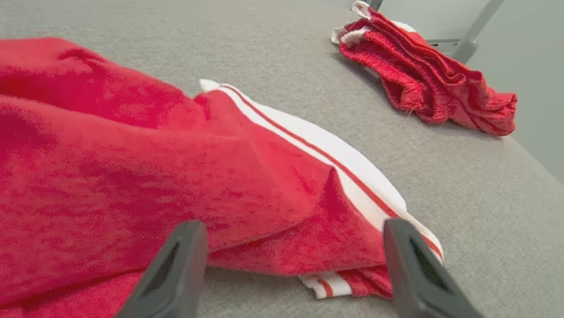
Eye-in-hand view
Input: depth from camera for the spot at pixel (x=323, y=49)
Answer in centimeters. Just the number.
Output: 42.8
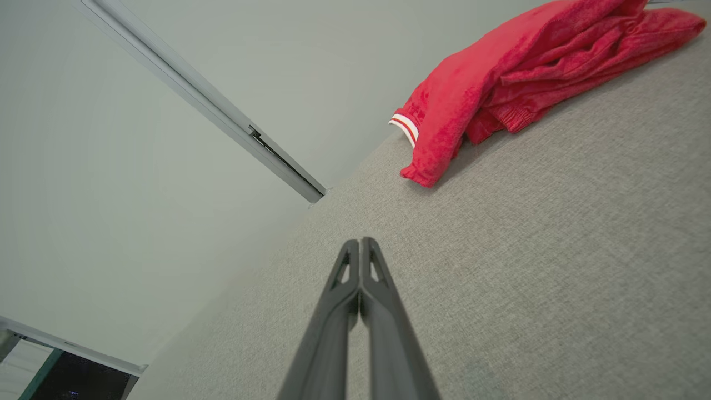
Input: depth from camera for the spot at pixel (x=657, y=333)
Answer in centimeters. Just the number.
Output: 11.1
